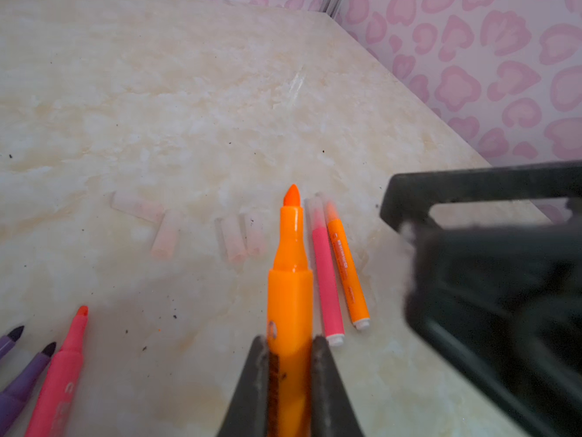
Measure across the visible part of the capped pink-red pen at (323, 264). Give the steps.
Physical size ≈ 12.0 cm
Edge pixels: (315, 210), (335, 345)
Apparent size = √((335 − 315)² + (345 − 210)²) = 136 px
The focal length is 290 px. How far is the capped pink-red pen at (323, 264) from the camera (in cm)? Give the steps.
Depth = focal length × physical size ÷ apparent size = 290 × 12.0 ÷ 136 = 25.6 cm
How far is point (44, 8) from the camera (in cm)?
35.2
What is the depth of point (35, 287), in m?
0.186
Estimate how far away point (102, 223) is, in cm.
22.6
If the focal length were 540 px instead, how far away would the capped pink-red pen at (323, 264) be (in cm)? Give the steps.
Depth = focal length × physical size ÷ apparent size = 540 × 12.0 ÷ 136 = 47.6 cm
